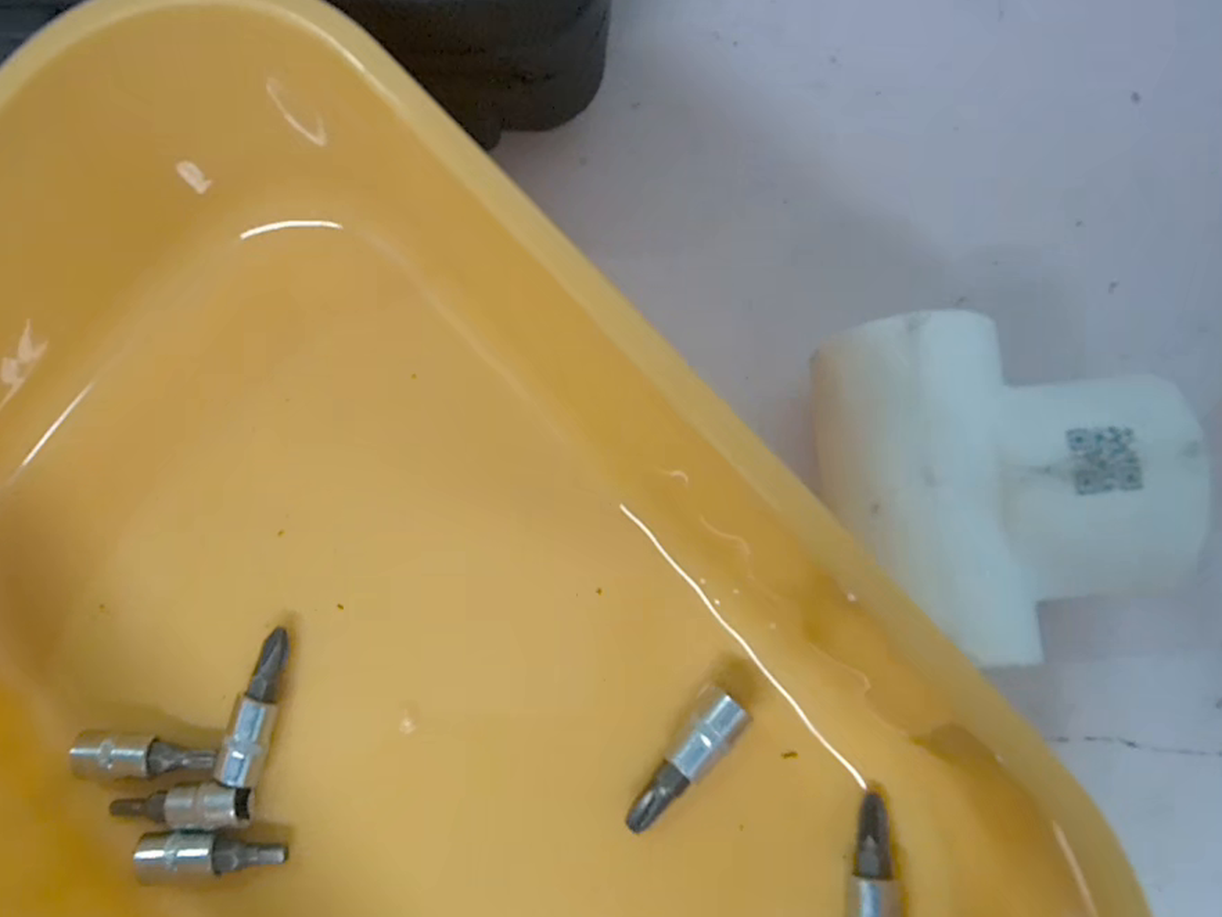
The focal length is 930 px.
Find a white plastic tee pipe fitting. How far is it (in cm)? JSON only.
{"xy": [1013, 499], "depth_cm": 15.9}
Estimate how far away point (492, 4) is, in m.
0.164
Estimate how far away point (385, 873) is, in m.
0.207
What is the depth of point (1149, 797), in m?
0.186
